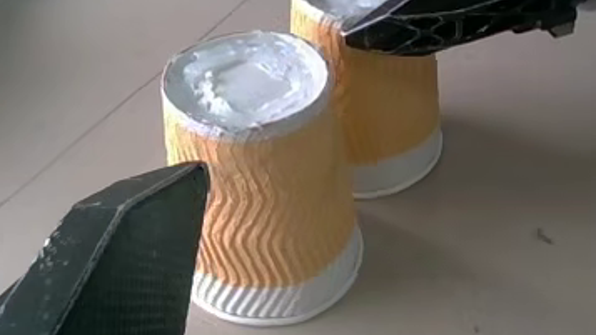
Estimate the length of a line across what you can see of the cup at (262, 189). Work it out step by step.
Real size ~ 10.4 cm
Edge pixels: (236, 36), (286, 323)
Apparent size = sqrt((286 - 236)**2 + (323 - 36)**2) = 291 px
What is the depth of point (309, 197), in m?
0.217
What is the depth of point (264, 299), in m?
0.233
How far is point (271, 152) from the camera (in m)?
0.200
